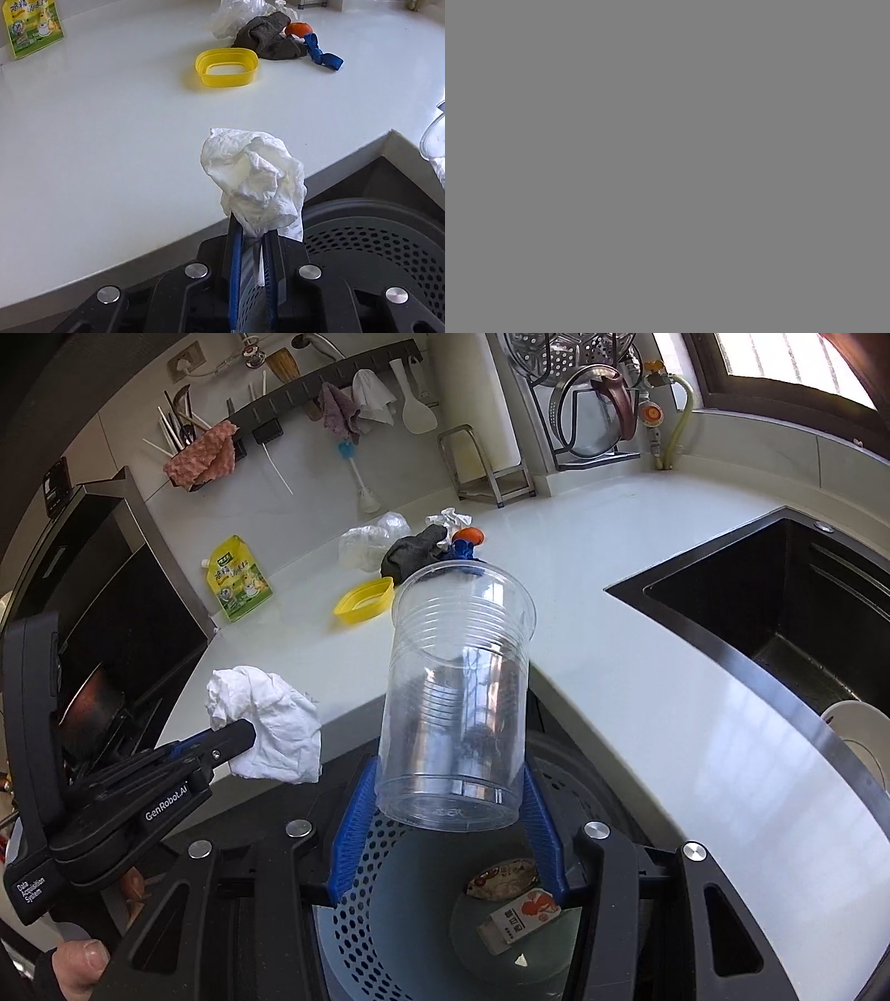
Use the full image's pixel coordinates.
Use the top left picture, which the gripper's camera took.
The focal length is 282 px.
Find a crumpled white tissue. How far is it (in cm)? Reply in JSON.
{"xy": [257, 183], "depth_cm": 10.2}
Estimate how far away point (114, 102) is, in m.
0.29
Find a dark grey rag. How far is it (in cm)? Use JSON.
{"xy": [268, 36], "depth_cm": 33.9}
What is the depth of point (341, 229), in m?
0.29
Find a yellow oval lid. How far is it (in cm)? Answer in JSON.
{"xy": [227, 66], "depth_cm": 34.1}
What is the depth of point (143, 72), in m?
0.34
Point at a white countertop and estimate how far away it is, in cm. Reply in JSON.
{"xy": [91, 138], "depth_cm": 24.5}
